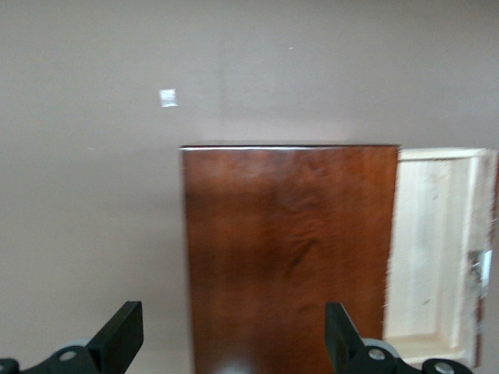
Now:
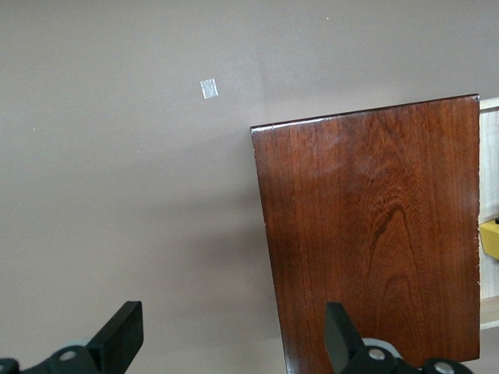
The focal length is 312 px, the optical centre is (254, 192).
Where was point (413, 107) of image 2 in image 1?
[338, 149]
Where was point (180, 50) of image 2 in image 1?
[144, 57]
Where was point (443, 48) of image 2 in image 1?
[396, 93]
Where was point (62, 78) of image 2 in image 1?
[21, 65]
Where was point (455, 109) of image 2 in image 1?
[377, 156]
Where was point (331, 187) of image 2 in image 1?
[252, 214]
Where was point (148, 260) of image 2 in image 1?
[87, 257]
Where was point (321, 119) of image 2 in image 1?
[249, 148]
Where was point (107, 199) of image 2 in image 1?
[53, 191]
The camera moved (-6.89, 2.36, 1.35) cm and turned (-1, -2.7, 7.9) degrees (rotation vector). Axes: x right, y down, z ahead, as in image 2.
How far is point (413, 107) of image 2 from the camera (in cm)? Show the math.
Same point in image 1: (338, 149)
Lens distortion: small
Corrected for the turn = (338, 149) rotated by (1, 2.7, -7.9) degrees = (347, 130)
Parallax in x = 347 - 413 = -66 px
Pixels from centre = 347 - 254 = 93 px
Depth = (focal length · move right - pixels from centre · move ahead) / parallax = (312 · (-6.89) - 93 · 1.35) / (-66) = (-2149.68 - 125.55) / (-66) = -2275.23 / (-66) = 34.5 cm
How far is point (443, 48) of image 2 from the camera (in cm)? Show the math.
Same point in image 1: (396, 93)
Lens distortion: small
Corrected for the turn = (396, 93) rotated by (1, 2.7, -7.9) degrees = (399, 65)
Parallax in x = 399 - 443 = -44 px
Pixels from centre = 399 - 254 = 145 px
Depth = (focal length · move right - pixels from centre · move ahead) / parallax = (312 · (-6.89) - 145 · 1.35) / (-44) = (-2149.68 - 195.75) / (-44) = -2345.43 / (-44) = 53.3 cm
